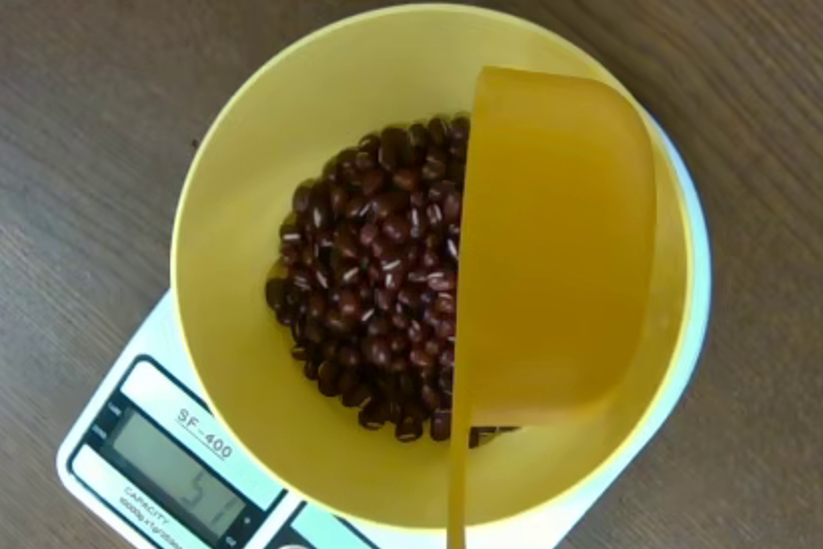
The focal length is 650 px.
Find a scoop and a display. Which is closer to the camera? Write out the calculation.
Scoop: at (561, 189), depth ≈ 9.5 cm
Display: at (165, 463), depth ≈ 22.2 cm
Compare the depths: 9.5 < 22.2
Closer: scoop
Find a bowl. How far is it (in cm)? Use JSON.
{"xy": [379, 71], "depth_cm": 16.0}
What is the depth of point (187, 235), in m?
0.15
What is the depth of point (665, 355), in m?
0.15
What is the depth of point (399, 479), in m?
0.17
